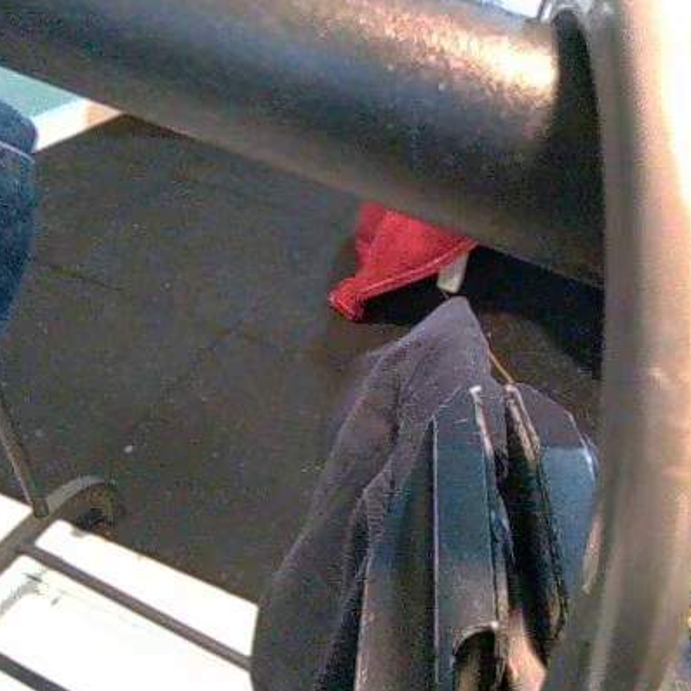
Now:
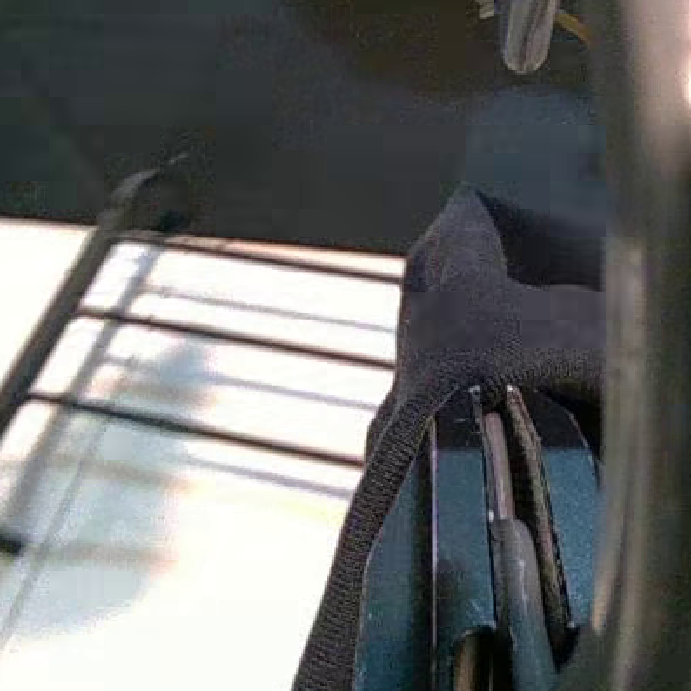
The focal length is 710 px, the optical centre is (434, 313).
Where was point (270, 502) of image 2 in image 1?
out of view
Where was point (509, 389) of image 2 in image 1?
on the gripper
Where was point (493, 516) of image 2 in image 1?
on the gripper
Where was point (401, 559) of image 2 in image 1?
on the gripper
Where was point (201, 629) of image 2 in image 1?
out of view
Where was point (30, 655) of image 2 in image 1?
out of view
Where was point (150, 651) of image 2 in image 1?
out of view
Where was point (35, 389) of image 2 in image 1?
out of view
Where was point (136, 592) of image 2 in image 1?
out of view
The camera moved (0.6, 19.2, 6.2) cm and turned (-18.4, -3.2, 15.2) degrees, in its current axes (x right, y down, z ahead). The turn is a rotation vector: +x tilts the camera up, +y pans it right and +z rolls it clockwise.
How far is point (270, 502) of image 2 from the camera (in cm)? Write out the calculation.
Same point in image 1: out of view, so can't triangulate
Estimated depth ≈ 78.9 cm
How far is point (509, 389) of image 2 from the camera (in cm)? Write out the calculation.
Same point in image 1: it moves with the camera, so can't triangulate
Estimated depth ≈ 9.6 cm
